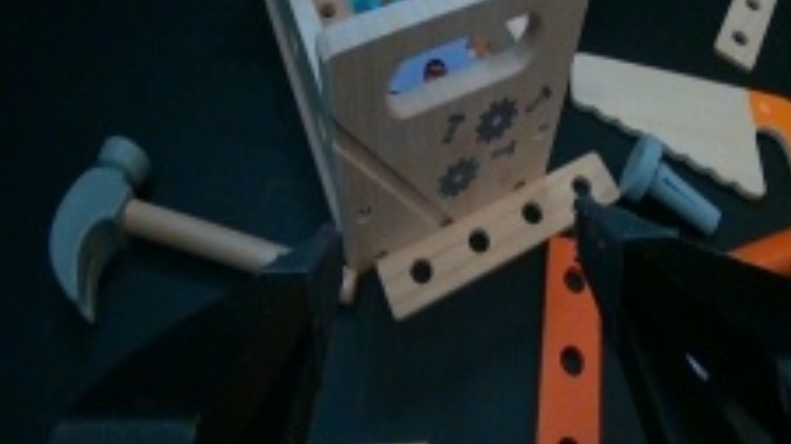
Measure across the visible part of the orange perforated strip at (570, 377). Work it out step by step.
Physical size ≈ 2.9 cm
Edge pixels: (541, 376), (600, 378)
Size in pixels = √((600 - 541)² + (378 - 376)²) = 59 px
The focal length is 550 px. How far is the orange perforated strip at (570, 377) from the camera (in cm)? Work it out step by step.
Depth = focal length × physical size / size in pixels = 550 × 2.9 / 59 = 27.0 cm
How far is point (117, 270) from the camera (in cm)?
27.6
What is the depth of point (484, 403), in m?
0.26
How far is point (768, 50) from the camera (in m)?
0.39
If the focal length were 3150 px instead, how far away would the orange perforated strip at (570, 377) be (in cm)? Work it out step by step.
Depth = focal length × physical size / size in pixels = 3150 × 2.9 / 59 = 154.8 cm
